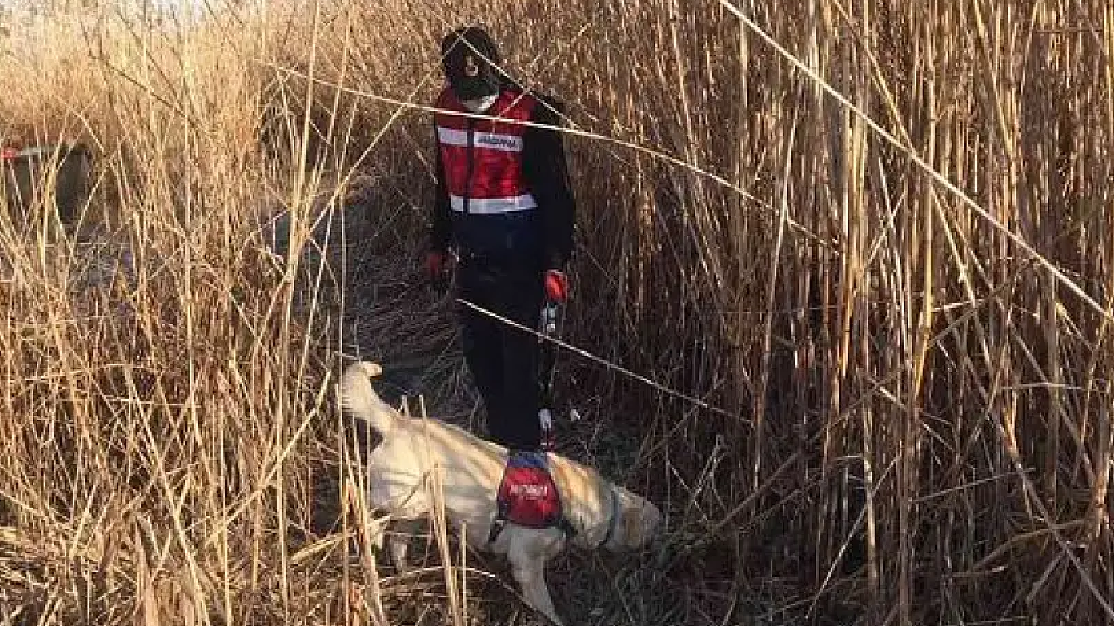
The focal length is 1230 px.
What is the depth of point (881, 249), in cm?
341.7
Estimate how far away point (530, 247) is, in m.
4.913
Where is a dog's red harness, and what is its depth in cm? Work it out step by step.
Position in the image: (529, 497)
Edges: (515, 455), (539, 529)
Apparent size = √((539 - 515)² + (529 - 455)²) = 78 px
Actual size ≈ 26.0 cm
Depth = focal length · actual size / apparent size = 1230 · 26.0 / 78 = 410.0 cm
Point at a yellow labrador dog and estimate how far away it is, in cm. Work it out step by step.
Position in the image: (480, 486)
Edges: (346, 411), (642, 547)
Apparent size = √((642 - 346)² + (547 - 411)²) = 326 px
Actual size ≈ 110.4 cm
Depth = focal length · actual size / apparent size = 1230 · 110.4 / 326 = 416.5 cm
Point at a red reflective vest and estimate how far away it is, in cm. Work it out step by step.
Position in the image: (485, 154)
Edges: (449, 89), (491, 213)
Apparent size = √((491 - 449)² + (213 - 89)²) = 131 px
Actual size ≈ 50.3 cm
Depth = focal length · actual size / apparent size = 1230 · 50.3 / 131 = 472.3 cm
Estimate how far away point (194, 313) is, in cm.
408.7
